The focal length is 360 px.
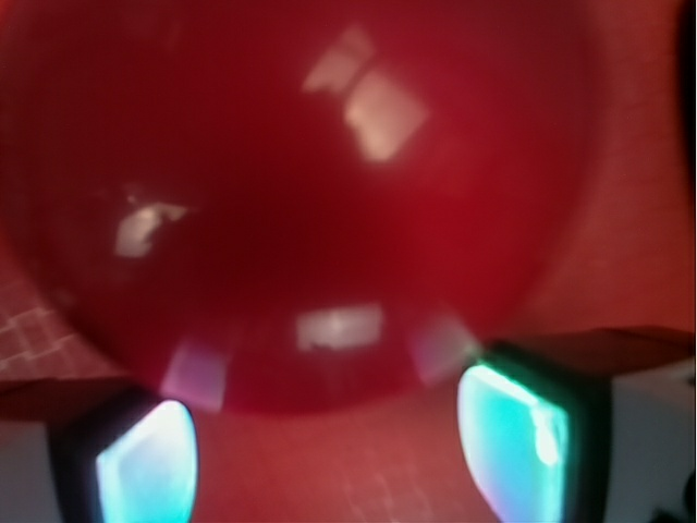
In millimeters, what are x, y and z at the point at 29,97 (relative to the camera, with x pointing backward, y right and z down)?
(-68, -63, -35)

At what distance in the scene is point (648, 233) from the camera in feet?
0.256

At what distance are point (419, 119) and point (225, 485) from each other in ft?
0.304

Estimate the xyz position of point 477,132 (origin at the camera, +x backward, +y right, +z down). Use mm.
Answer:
(-74, 31, -28)

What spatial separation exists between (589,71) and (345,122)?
0.055m

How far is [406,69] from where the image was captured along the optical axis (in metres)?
0.071

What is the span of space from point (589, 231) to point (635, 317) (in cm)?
2.5

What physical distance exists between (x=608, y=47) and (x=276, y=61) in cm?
7.3

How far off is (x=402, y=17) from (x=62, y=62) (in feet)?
0.230

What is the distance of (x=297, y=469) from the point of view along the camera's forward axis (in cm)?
8.2

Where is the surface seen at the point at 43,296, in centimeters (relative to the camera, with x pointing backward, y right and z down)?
(-7.4, -6.2, 0.7)

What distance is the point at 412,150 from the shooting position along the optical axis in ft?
0.241

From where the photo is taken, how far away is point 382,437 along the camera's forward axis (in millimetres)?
82

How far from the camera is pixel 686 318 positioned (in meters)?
0.082

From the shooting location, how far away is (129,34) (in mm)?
68

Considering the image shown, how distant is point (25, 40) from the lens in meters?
0.066

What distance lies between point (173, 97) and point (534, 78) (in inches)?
2.94

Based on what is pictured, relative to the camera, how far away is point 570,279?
0.258 feet
